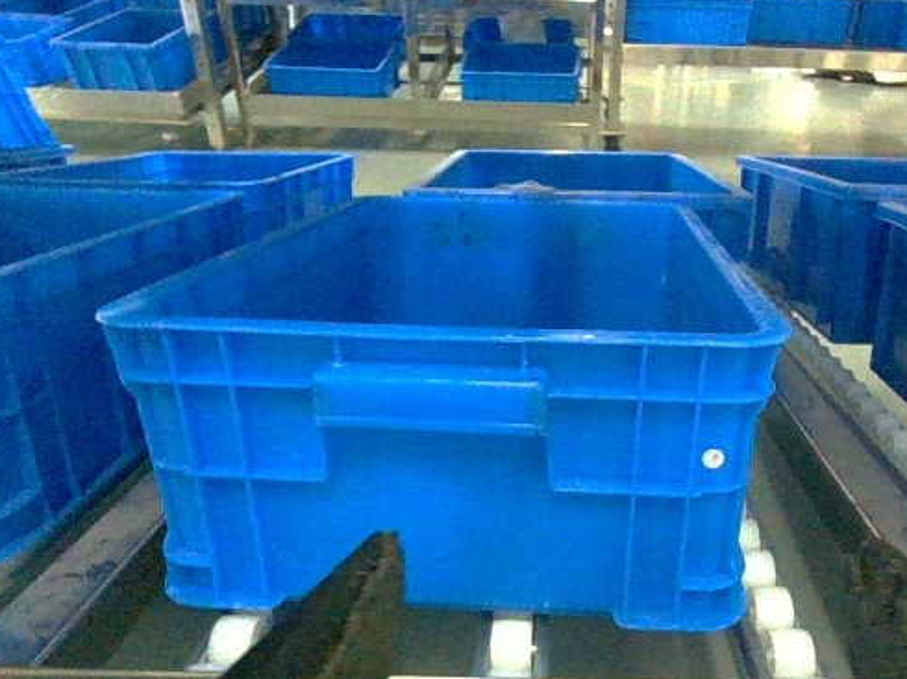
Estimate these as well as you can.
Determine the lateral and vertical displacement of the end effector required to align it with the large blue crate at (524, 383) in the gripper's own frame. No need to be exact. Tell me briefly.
Shift 24 mm left and 84 mm down.
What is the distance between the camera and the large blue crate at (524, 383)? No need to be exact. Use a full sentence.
The estimated depth of the large blue crate at (524, 383) from the camera is 317 mm.
